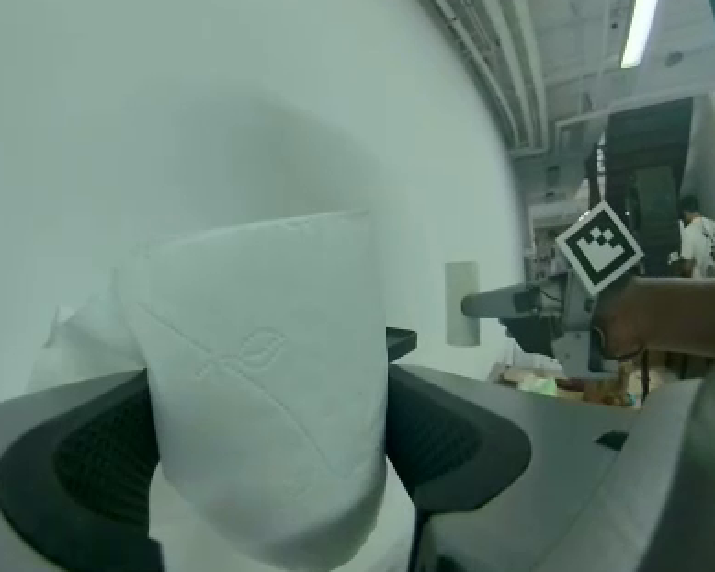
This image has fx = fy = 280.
(1) Am I right that the point at (61,227) is closer to the camera than the point at (438,423), or not?
Solution: no
(2) Can you tell me which is farther away, the point at (85,133) or the point at (410,291)?
Solution: point at (410,291)
(3) Range to the point at (201,405) (centimeters)? No need to be exact. Just the number.
Solution: 8
(4) Depth estimate for the roll seen at (269,383), please. In centimeters, please. No need to be exact. Just the number.
Solution: 8
(5) Distance of the point at (302,320) from camera < 10 centimetres?
Solution: yes
(6) What's the z-distance of the point at (39,125) from the camera (centimeters)? No need to be exact. Just the number.
Solution: 9
